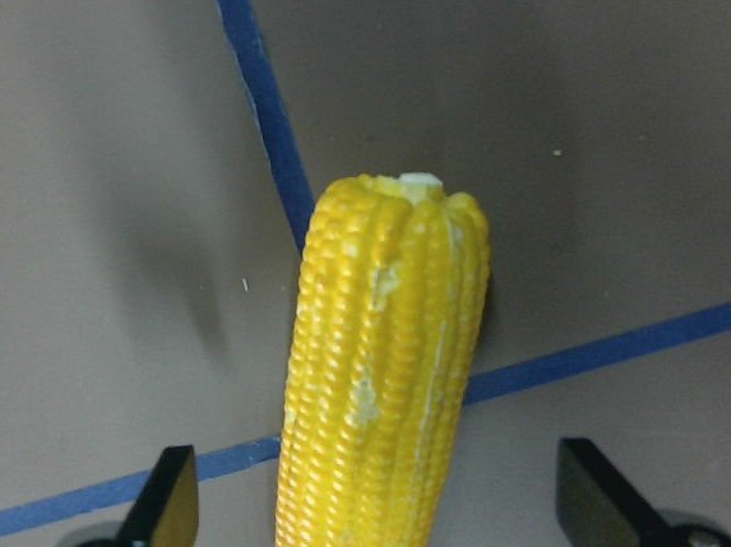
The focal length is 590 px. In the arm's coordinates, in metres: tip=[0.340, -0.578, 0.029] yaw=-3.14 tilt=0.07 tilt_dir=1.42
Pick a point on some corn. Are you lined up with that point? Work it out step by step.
Corn: pixel (382, 370)
Spot straight below the gripper: (372, 455)
Error right in the picture ≈ 0.002 m
Error up in the picture ≈ 0.027 m
Picture right, in the arm's axes = (cos(yaw), sin(yaw)) = (cos(-3.14), sin(-3.14)) = (-1.000, -0.002)
Picture up, in the arm's axes = (-sin(yaw), cos(yaw)) = (0.002, -1.000)
Move = error right × picture right + error up × picture up = 0.002 × (-1.000, -0.002) + 0.027 × (0.002, -1.000) = (-0.002, -0.027) m
Goal = tip + move = (0.340, -0.578) + (-0.002, -0.027) = (0.338, -0.605) m
Distance to move = √((-0.002)² + (-0.027)²) = 0.027 m
Lined up (within 0.02 m)? 0.027 ≥ 0.02, so no
